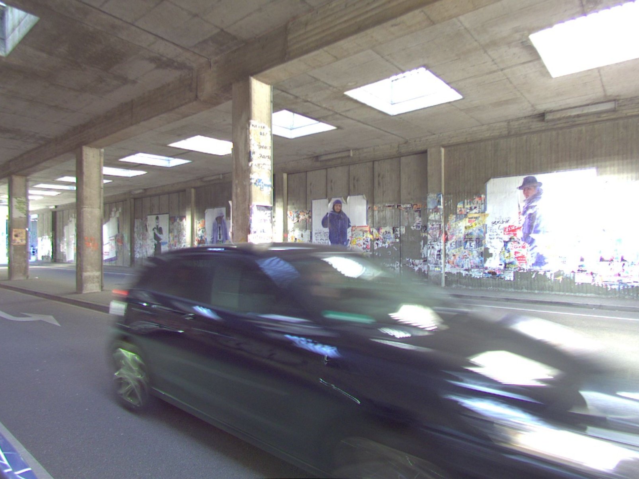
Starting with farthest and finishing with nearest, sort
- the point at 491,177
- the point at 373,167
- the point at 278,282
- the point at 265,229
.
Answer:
the point at 373,167 > the point at 491,177 > the point at 265,229 > the point at 278,282

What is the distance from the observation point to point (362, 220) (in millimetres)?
15146

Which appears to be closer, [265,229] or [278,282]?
[278,282]

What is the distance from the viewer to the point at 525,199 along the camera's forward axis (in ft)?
38.2

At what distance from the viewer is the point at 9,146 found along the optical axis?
13238 millimetres

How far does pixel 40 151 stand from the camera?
13187 mm

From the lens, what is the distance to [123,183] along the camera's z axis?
21.8 metres

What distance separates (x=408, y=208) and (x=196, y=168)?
9934mm

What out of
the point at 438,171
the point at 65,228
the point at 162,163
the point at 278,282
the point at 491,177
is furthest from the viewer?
the point at 65,228

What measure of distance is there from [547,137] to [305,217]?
358 inches

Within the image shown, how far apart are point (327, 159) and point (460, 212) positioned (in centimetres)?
558

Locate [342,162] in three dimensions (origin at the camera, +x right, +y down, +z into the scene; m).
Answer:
(0.88, -2.89, 15.39)

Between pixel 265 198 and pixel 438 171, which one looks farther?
pixel 438 171

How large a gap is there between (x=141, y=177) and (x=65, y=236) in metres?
19.4

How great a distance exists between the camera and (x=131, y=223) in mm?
26275

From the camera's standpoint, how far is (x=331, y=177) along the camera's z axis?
16.1 m

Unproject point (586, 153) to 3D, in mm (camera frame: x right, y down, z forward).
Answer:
(7068, -2220, 10768)

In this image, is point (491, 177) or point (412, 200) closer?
point (491, 177)

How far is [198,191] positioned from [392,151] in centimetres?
1197

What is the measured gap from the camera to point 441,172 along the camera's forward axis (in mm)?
13018

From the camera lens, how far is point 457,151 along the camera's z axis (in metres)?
12.9

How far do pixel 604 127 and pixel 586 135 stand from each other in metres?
0.40

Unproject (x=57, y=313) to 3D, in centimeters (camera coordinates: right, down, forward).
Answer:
(-568, 157, 845)
